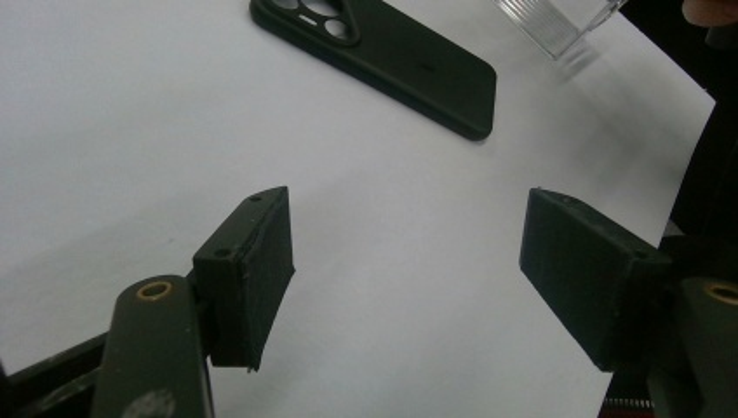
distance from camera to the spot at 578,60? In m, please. About 0.365 metres.
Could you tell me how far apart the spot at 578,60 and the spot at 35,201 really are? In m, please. Around 0.421 metres, point to point.
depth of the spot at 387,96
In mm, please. That's 231 millimetres.
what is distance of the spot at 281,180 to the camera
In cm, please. Estimated at 17.5 centimetres.
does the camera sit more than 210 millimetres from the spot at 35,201 No.
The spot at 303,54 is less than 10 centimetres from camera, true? No.
